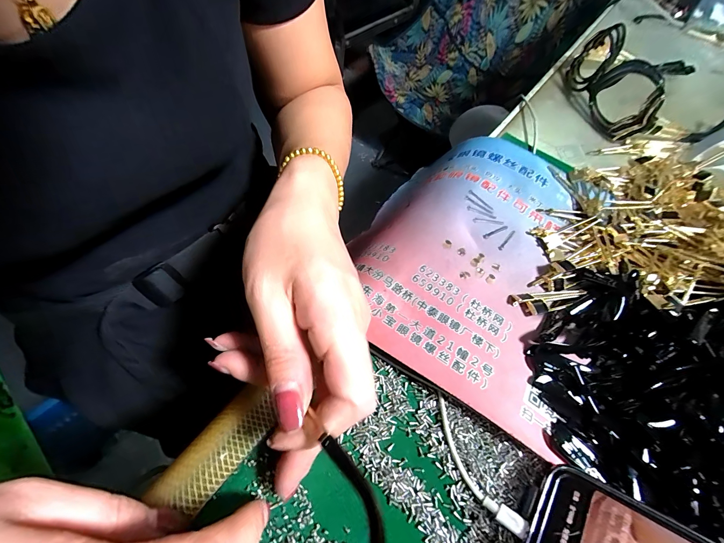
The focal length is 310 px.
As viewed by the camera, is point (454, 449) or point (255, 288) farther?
point (454, 449)

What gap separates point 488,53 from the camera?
41.42 inches

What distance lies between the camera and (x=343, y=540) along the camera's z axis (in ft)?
0.523

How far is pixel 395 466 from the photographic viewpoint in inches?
6.97

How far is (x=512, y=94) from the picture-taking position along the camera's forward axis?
1022 mm

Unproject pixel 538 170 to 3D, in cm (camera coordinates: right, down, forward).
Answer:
(16.5, -9.4, 29.1)

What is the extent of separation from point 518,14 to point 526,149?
1042 millimetres

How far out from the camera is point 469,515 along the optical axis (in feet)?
0.554

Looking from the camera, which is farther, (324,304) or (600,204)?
(600,204)

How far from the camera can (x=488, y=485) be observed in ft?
0.566

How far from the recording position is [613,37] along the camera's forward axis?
13.82 inches

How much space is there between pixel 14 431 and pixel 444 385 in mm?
729

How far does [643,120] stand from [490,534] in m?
0.383

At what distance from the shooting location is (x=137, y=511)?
142 mm

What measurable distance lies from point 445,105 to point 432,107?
0.050m

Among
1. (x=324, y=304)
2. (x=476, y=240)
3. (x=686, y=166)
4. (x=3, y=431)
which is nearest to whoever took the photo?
(x=324, y=304)

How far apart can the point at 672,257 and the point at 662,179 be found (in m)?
0.097

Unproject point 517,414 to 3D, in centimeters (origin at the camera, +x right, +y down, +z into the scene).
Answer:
(9.3, 8.6, 18.6)

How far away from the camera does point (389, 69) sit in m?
1.004

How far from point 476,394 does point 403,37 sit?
1.223 meters

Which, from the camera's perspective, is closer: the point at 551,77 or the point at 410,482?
the point at 410,482

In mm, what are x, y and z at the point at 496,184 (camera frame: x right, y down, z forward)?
(122, -79, 281)

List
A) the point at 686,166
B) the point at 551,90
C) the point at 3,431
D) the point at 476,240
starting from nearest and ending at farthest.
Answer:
the point at 476,240
the point at 686,166
the point at 551,90
the point at 3,431
